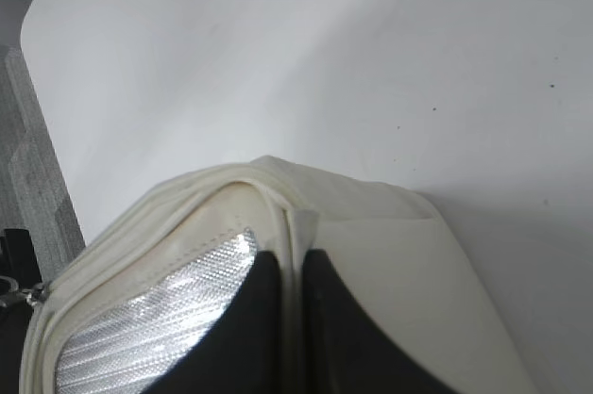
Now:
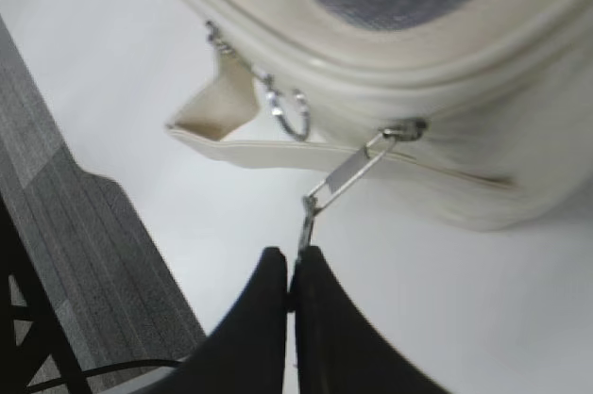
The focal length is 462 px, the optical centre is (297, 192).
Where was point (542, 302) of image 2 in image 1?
out of view
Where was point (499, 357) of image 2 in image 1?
out of view
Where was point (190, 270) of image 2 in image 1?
out of view
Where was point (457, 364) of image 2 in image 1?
out of view
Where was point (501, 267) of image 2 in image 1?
out of view
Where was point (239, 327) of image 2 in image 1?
on the gripper
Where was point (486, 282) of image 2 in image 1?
out of view
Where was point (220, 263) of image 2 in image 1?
out of view
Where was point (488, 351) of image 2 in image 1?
out of view
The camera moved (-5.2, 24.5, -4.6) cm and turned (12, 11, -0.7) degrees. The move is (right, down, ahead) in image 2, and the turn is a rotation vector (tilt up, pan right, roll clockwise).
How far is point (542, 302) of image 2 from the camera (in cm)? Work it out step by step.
Same point in image 1: out of view, so can't triangulate
Depth by eye ≈ 15.2 cm
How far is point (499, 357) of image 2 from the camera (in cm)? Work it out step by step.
Same point in image 1: out of view, so can't triangulate
Depth by eye ≈ 15.4 cm
